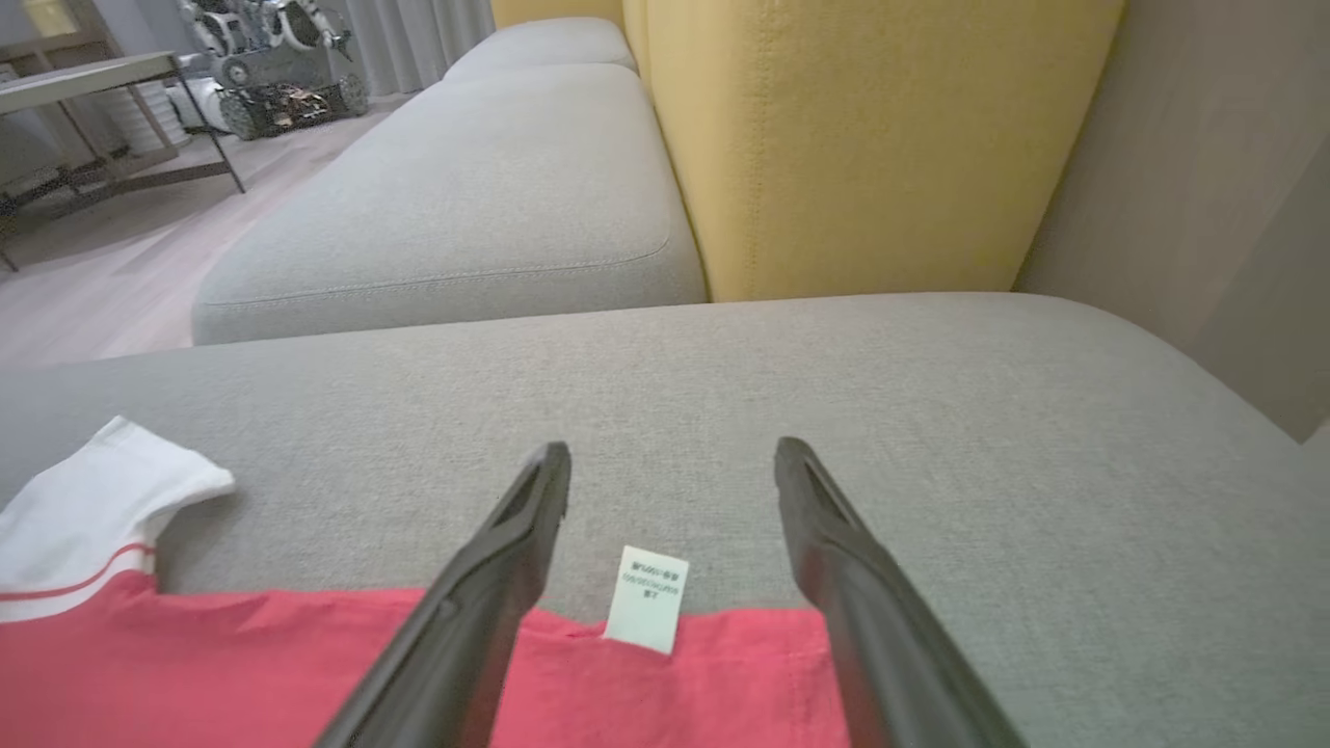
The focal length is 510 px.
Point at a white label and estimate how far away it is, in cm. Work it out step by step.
Position in the image: (653, 575)
Edge pixels: (637, 644), (658, 554)
Apparent span = sqrt((658 - 637)**2 + (644 - 554)**2) = 92 px
Actual span ~ 3.5 cm
Depth = focal length * actual span / apparent span = 510 * 3.5 / 92 = 19.4 cm
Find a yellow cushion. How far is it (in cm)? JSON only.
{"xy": [870, 117], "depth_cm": 39.3}
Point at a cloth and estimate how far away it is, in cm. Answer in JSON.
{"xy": [140, 668], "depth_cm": 17.7}
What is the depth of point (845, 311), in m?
0.369
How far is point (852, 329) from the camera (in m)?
0.340
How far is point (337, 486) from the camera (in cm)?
24.4
